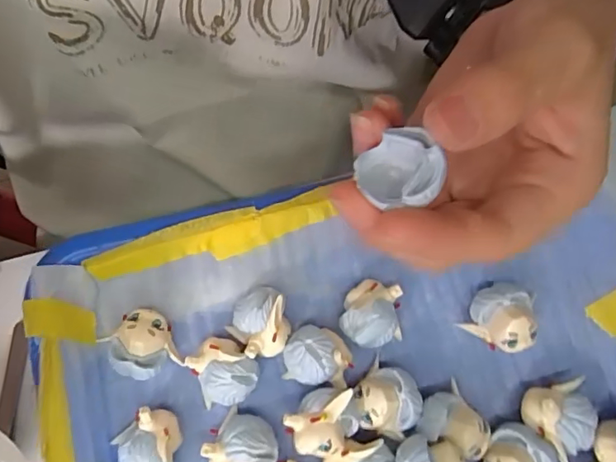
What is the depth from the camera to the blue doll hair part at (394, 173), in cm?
14.9
